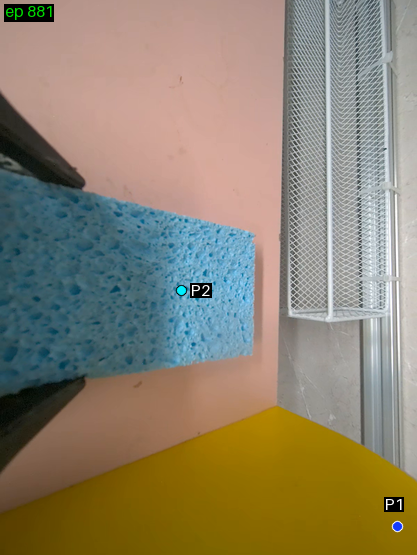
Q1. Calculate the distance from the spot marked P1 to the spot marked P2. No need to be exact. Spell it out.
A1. twelve centimetres

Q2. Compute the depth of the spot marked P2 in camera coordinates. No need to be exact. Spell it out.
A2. eleven centimetres

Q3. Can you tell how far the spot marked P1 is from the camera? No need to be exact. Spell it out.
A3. eight centimetres

